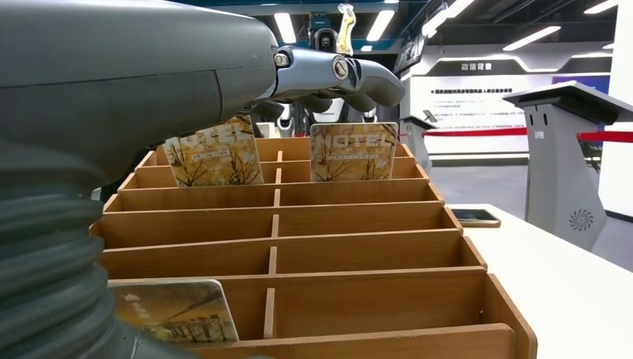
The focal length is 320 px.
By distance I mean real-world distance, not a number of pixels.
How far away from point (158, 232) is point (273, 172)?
0.08 meters

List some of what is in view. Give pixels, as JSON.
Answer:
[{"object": "box", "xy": [358, 298]}]

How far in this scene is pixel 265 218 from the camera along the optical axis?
17.2cm

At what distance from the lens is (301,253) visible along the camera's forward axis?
0.15m

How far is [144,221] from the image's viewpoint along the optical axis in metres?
0.17

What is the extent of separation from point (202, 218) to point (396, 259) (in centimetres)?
10.2

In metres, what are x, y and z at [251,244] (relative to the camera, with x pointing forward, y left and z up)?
(0.148, 0.030, -0.031)

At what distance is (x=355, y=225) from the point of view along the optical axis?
17.7 cm

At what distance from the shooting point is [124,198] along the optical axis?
0.612 ft

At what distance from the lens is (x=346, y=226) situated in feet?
0.58

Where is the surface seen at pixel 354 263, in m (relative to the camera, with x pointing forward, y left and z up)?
(0.155, -0.018, -0.042)

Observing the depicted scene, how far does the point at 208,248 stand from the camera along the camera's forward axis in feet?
0.48

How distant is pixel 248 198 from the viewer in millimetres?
193
